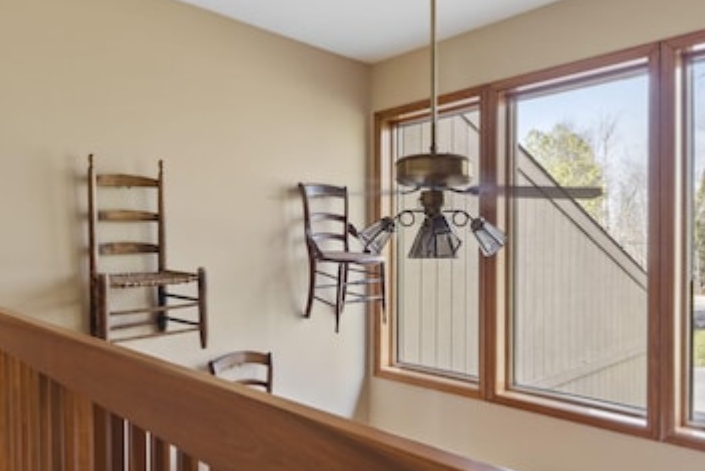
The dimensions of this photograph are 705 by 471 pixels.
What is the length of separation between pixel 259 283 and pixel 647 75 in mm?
2421

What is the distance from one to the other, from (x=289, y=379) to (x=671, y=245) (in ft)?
7.69

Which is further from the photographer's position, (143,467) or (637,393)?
(637,393)

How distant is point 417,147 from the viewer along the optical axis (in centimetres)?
414

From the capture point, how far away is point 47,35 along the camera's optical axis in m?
2.85

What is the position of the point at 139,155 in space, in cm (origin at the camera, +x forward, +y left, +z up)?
(311, 106, 40)

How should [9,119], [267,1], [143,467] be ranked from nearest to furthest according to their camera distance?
[143,467] < [9,119] < [267,1]

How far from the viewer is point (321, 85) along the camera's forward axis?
12.9ft

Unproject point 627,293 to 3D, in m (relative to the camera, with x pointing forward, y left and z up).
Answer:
(2.89, -1.44, -0.30)

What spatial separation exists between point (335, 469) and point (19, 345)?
160 centimetres

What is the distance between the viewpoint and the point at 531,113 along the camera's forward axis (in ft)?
11.1

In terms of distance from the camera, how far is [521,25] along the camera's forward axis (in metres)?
3.28

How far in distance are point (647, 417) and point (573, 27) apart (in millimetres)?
2033

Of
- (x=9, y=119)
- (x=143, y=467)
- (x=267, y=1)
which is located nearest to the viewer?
(x=143, y=467)

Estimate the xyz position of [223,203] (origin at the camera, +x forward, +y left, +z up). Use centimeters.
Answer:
(343, 72, 18)

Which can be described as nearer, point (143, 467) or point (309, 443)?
point (309, 443)

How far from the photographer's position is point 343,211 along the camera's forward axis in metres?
3.99

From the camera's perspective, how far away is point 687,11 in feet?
8.48

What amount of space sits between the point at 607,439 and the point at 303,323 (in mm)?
1928

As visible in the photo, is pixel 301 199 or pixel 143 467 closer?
pixel 143 467

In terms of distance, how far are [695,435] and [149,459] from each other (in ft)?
7.67

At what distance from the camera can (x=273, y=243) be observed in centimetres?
363

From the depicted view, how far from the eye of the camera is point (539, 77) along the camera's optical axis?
3188 mm
